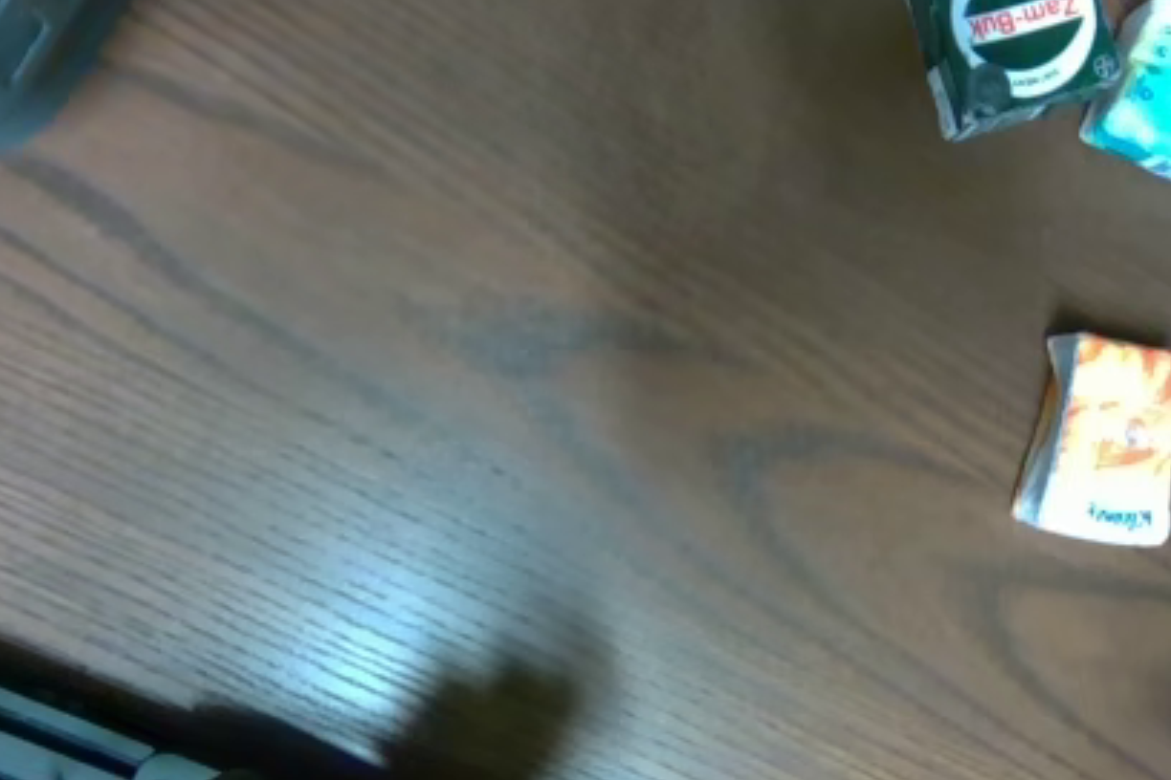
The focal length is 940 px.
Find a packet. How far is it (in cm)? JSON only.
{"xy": [1123, 385], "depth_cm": 33.6}
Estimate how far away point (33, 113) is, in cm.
28.9
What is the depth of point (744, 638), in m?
0.354
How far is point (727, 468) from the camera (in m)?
0.348
